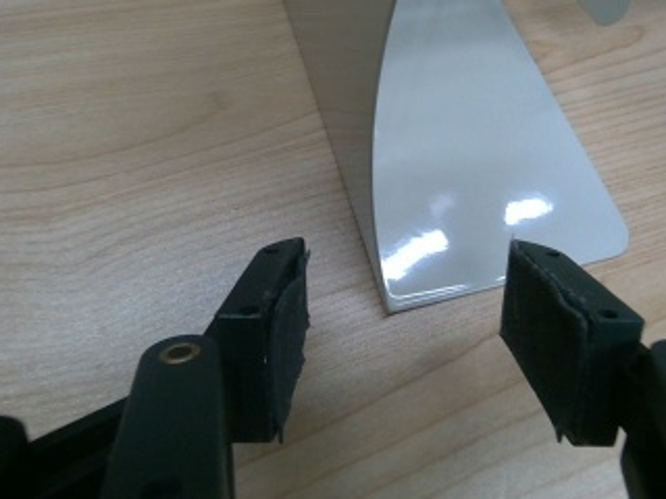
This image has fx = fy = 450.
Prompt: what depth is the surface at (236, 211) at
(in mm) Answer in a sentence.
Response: That's 130 millimeters.

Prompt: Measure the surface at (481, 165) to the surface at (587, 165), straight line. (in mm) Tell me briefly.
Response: Somewhere around 38 millimeters.

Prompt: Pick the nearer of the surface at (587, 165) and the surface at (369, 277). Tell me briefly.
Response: Should be the surface at (369, 277).

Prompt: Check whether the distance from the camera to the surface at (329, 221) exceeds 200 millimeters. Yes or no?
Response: No

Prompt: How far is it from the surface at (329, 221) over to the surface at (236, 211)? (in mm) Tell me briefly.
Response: Around 27 millimeters.

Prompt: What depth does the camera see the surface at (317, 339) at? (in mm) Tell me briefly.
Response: 116 millimeters.

